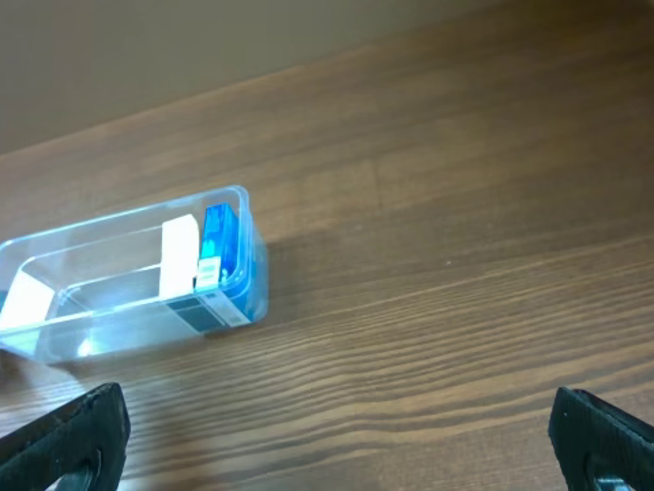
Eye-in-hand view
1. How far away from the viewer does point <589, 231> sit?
~0.461 m
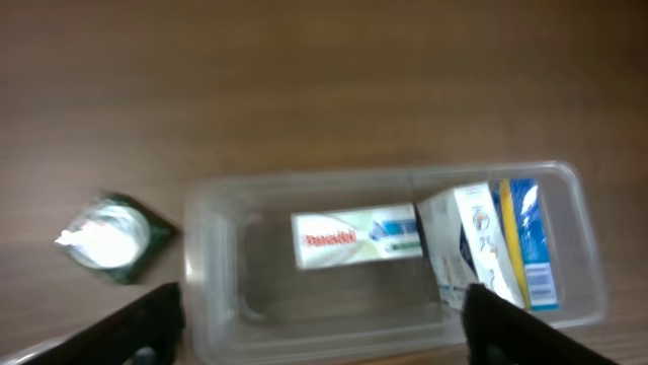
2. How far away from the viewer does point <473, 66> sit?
~0.415 m
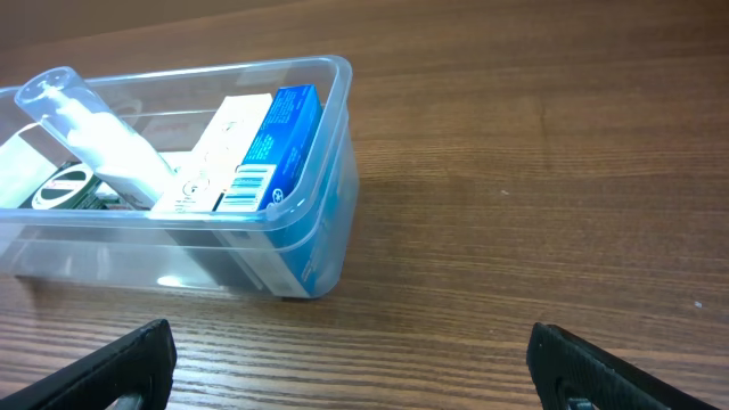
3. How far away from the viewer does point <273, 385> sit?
~0.210 m
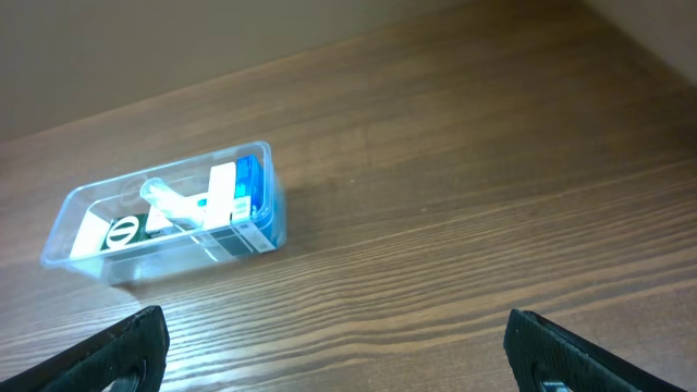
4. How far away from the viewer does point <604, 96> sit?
~0.539 m
